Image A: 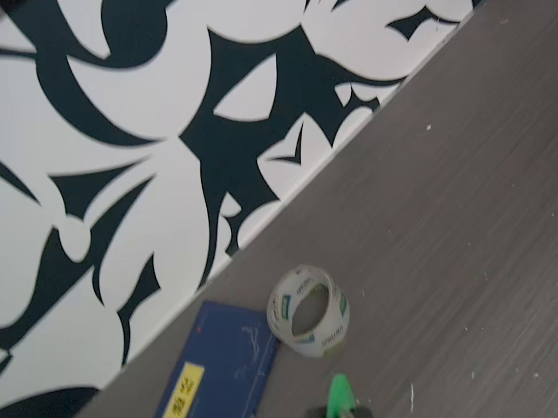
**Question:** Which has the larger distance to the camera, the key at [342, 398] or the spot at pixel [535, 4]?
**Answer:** The spot at pixel [535, 4].

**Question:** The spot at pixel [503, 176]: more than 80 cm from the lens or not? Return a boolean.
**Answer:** False

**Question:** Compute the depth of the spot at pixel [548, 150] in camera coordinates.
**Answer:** 42.5 cm.

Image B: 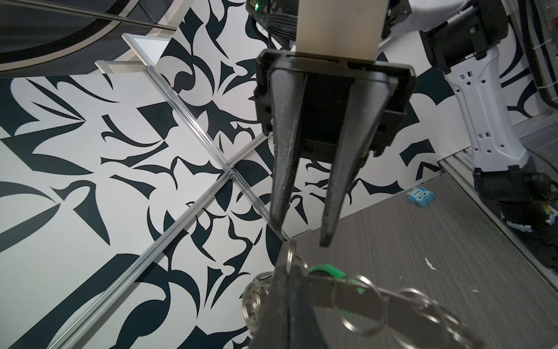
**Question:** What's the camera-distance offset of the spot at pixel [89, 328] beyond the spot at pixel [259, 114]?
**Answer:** 24.2 cm.

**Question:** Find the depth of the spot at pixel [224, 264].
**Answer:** 71.1 cm.

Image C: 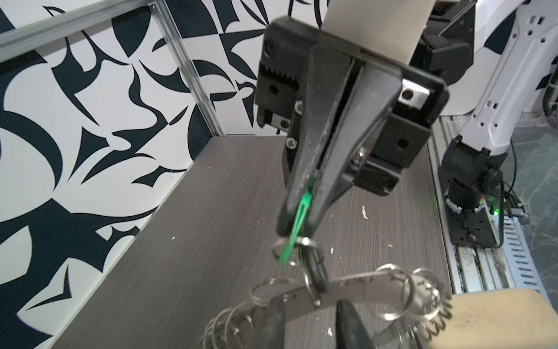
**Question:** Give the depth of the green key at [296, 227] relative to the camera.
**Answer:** 7.6 cm.

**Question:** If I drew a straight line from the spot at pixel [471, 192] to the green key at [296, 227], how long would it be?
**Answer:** 48.6 cm.

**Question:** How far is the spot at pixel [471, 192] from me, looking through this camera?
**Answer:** 41.2 cm.

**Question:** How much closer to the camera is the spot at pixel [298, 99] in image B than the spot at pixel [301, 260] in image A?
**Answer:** 43.4 cm.

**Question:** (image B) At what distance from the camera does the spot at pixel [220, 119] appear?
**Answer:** 83.7 cm.

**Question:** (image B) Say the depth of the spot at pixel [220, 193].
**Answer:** 83.9 cm.

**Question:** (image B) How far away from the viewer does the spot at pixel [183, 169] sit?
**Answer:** 74.9 cm.

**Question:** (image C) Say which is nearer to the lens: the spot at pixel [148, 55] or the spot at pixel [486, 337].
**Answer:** The spot at pixel [486, 337].

